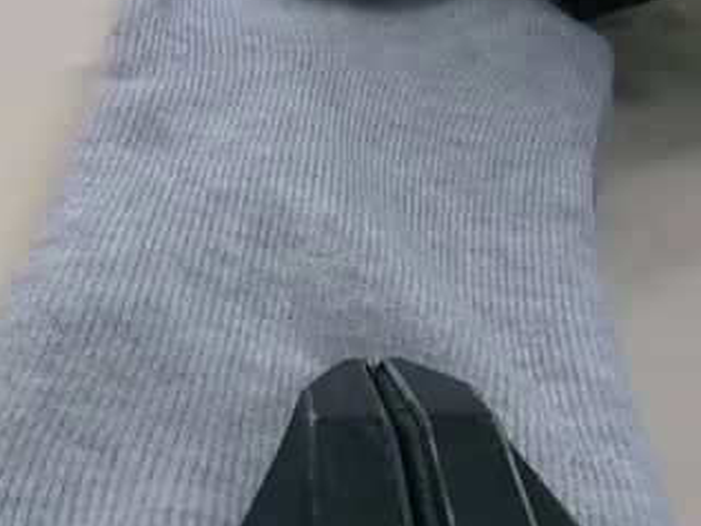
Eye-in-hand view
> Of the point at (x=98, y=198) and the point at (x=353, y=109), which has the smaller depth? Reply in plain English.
Depth-wise, of the point at (x=98, y=198) and the point at (x=353, y=109), the nearer is the point at (x=98, y=198).
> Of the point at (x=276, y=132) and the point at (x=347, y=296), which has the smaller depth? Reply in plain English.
Depth-wise, of the point at (x=276, y=132) and the point at (x=347, y=296), the nearer is the point at (x=347, y=296).
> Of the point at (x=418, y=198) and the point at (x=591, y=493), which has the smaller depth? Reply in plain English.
Depth-wise, of the point at (x=418, y=198) and the point at (x=591, y=493), the nearer is the point at (x=591, y=493).
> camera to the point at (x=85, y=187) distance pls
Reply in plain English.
Relative to the camera, the point at (x=85, y=187) sits at a depth of 12.0 cm.
